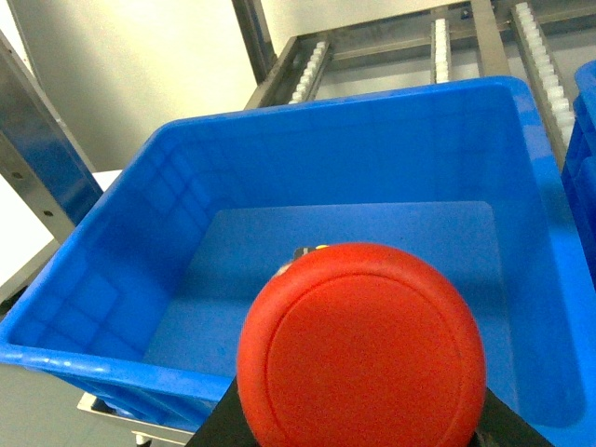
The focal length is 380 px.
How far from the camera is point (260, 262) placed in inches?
19.60

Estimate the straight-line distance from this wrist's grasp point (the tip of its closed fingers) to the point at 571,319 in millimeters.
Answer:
160

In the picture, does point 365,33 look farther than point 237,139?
Yes

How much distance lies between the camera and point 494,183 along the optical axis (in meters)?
0.420

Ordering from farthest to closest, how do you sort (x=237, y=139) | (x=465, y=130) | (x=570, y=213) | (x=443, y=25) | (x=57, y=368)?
(x=443, y=25) > (x=237, y=139) > (x=465, y=130) > (x=57, y=368) > (x=570, y=213)

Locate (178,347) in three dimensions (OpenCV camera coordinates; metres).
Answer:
(-0.153, 0.140, 0.446)

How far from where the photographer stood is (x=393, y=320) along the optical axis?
59mm

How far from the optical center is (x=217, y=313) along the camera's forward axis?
46.5 cm

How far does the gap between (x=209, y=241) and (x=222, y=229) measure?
0.026 metres

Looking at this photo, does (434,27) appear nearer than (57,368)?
No

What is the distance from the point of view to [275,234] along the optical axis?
522mm

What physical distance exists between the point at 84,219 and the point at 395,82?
2.756 feet

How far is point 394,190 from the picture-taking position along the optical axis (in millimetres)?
477

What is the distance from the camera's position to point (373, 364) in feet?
0.206

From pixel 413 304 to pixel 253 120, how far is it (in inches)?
16.46

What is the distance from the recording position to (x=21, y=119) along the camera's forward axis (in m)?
0.378

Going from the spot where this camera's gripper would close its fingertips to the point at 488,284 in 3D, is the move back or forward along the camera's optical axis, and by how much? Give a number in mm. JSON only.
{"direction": "forward", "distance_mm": 288}

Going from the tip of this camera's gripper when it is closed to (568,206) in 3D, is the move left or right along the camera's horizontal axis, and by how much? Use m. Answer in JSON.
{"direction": "right", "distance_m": 0.161}

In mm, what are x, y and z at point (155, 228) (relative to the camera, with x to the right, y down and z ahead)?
(-192, -3, 475)

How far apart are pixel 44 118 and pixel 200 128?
0.165 metres

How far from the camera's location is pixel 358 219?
49.4cm

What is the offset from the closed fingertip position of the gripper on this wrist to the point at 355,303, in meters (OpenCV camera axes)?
(-0.001, -0.011, -0.039)

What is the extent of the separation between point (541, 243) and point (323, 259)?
0.242 metres

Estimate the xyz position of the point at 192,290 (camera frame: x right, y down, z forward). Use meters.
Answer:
(-0.152, 0.079, 0.500)

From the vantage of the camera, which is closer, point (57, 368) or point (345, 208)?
point (57, 368)

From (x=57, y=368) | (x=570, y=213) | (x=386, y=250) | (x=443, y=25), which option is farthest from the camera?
(x=443, y=25)

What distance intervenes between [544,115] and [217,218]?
0.531m
